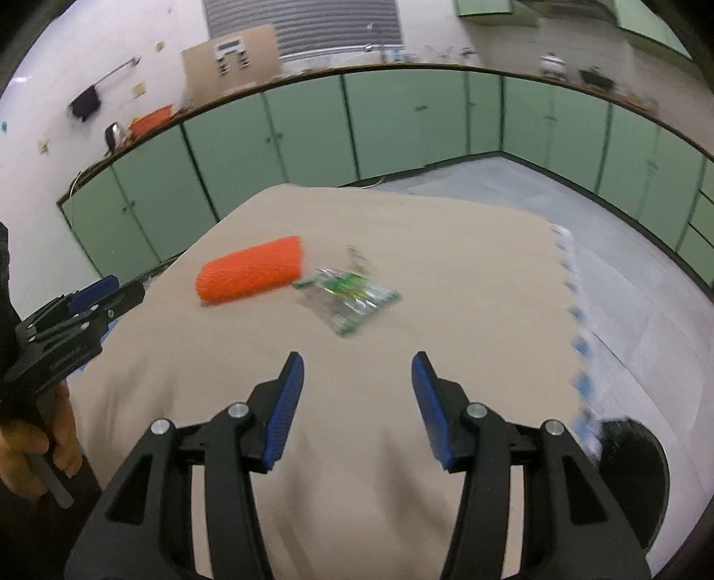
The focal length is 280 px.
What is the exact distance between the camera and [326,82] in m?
1.131

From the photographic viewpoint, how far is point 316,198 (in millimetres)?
449

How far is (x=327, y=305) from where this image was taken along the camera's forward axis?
262 millimetres

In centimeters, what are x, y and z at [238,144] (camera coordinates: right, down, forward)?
(-62.3, -76.2, 116.1)

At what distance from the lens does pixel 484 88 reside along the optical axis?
4.798 ft

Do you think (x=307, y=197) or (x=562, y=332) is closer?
(x=562, y=332)

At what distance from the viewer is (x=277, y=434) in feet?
0.243

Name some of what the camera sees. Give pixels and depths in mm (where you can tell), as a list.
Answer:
- sleeve (249, 270): 292 mm
- black bin (634, 472)
- wrapper (350, 296): 248 mm

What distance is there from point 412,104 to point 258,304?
165.9cm

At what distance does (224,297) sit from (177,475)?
0.269 m

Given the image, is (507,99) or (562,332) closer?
(562,332)

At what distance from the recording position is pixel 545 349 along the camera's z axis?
0.617 ft

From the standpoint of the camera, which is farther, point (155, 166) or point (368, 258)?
point (155, 166)

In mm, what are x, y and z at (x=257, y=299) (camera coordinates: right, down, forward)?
(-113, 8, 287)

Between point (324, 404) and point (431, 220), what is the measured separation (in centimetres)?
26.8

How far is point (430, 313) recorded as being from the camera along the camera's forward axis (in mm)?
240

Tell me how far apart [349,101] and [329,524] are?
1.646m

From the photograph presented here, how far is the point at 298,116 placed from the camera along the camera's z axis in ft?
3.944
